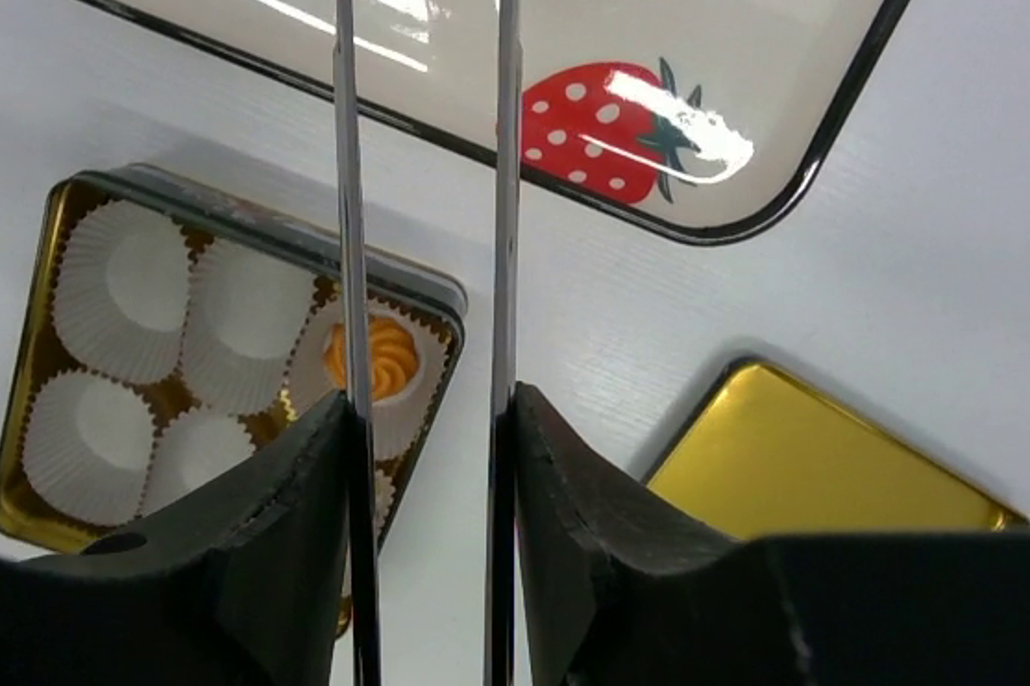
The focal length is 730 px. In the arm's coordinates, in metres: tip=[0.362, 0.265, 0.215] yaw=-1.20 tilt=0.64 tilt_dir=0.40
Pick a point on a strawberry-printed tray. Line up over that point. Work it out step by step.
Strawberry-printed tray: at (712, 2)
Going straight down, the gripper lands at: (461, 255)
Error right in the image ≈ 0.102 m
Error up in the image ≈ 0.103 m
Image right, in the arm's axes = (cos(yaw), sin(yaw)) = (cos(-1.20), sin(-1.20)) = (0.362, -0.932)
Image up, in the arm's axes = (-sin(yaw), cos(yaw)) = (0.932, 0.362)
Move = error right × image right + error up × image up = 0.102 × (0.362, -0.932) + 0.103 × (0.932, 0.362) = (0.133, -0.058) m
Target = tip + move = (0.362, 0.265) + (0.133, -0.058) = (0.495, 0.207) m
Length of the move = √(0.133² + (-0.058)²) = 0.145 m
Lined up before moving (within 0.02 m)? 0.145 ≥ 0.02, so no
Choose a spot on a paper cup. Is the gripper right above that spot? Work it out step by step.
Paper cup: at (89, 433)
Going straight down, the gripper lands at: (461, 255)
Error right in the image ≈ -0.181 m
Error up in the image ≈ -0.085 m
Image right, in the arm's axes = (cos(yaw), sin(yaw)) = (cos(-1.20), sin(-1.20)) = (0.362, -0.932)
Image up, in the arm's axes = (-sin(yaw), cos(yaw)) = (0.932, 0.362)
Move = error right × image right + error up × image up = -0.181 × (0.362, -0.932) + (-0.085) × (0.932, 0.362) = (-0.145, 0.138) m
Target = tip + move = (0.362, 0.265) + (-0.145, 0.138) = (0.217, 0.403) m
Length of the move = √((-0.145)² + 0.138²) = 0.200 m
Lined up (within 0.02 m)? 0.200 ≥ 0.02, so no
